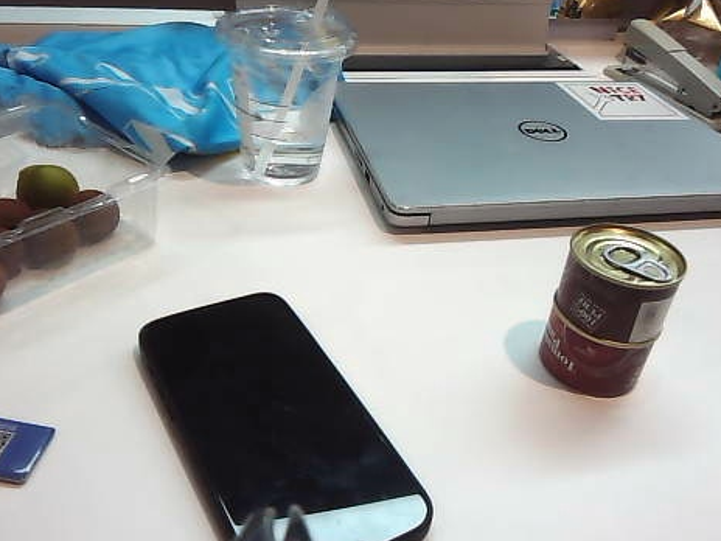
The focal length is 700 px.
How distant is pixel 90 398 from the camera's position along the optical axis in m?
0.332

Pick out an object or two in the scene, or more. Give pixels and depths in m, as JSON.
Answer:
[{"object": "black phone", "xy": [278, 426], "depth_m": 0.316}]

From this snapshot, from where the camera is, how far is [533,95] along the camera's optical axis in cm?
65.4

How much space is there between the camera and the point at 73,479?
295mm

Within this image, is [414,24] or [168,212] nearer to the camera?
[168,212]

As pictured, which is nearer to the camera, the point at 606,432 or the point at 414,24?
the point at 606,432

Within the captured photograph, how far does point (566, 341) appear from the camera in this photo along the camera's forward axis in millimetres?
362

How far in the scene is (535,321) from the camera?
1.355ft

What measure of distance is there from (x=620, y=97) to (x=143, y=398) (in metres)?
0.534

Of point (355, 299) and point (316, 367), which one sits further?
point (355, 299)

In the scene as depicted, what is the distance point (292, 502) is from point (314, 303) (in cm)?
14.1

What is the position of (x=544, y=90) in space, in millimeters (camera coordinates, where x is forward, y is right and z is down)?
(668, 174, -170)

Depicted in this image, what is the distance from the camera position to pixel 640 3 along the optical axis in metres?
0.893

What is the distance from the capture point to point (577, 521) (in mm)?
304

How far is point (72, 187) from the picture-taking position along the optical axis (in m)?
0.434

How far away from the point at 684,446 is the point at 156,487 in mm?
246

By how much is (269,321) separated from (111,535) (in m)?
0.132

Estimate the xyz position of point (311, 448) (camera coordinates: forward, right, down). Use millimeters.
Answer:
(308, -21, 77)
